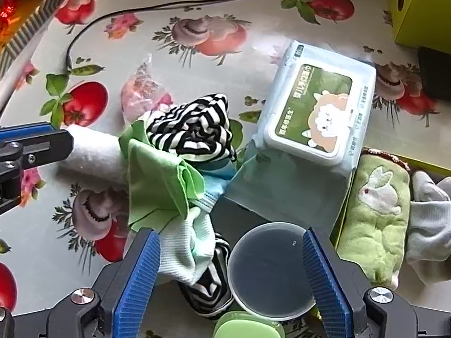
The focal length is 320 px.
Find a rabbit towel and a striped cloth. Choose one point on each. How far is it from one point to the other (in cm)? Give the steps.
Rabbit towel: pixel (372, 235), depth ≈ 22.3 cm
Striped cloth: pixel (193, 131), depth ≈ 25.6 cm
Gap across the image ≈ 16.4 cm
Depth gap = 25.6 - 22.3 = 3.3 cm
Total distance = √(gap across the image² + depth gap²) = √(16.4² + 3.3²) = 16.7 cm
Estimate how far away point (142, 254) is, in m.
0.104
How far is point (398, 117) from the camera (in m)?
0.309
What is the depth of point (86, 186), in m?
0.313
